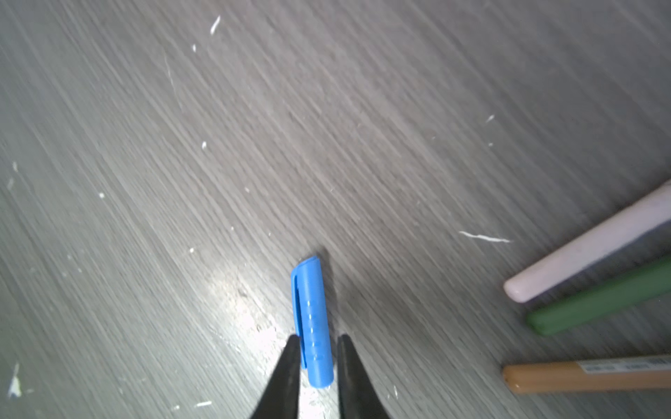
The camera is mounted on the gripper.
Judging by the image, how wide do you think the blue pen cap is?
0.017 metres
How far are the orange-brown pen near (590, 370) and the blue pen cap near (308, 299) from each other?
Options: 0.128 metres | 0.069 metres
0.128 metres
